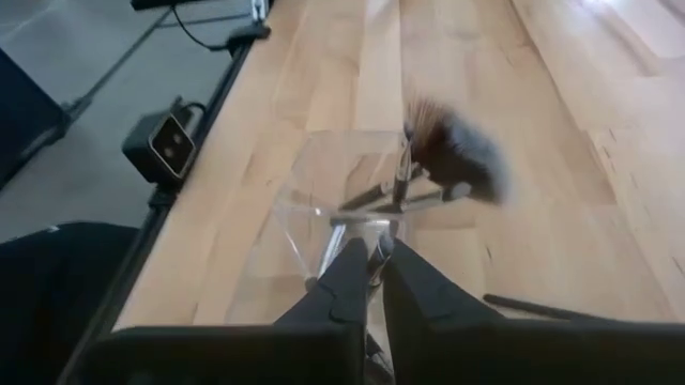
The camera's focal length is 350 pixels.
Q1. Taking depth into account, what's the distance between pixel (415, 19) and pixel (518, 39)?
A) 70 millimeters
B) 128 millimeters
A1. B

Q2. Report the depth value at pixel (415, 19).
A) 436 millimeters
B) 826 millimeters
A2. A

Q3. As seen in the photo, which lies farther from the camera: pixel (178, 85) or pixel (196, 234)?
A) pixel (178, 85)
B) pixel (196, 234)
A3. A

